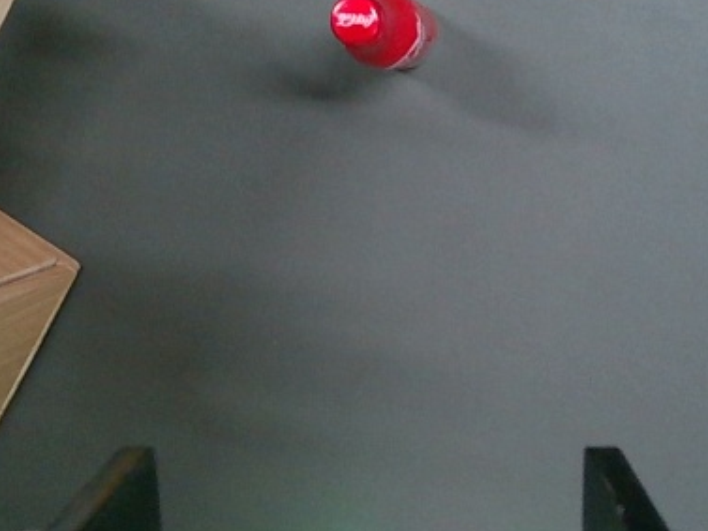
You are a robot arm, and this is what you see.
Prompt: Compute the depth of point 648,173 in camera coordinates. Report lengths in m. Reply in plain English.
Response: Somewhere near 0.550 metres.

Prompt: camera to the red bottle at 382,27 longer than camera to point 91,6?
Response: No.

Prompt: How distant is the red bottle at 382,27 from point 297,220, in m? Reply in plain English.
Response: Somewhere around 0.258 metres.

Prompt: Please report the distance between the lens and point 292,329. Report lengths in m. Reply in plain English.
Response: 0.644 metres or so.

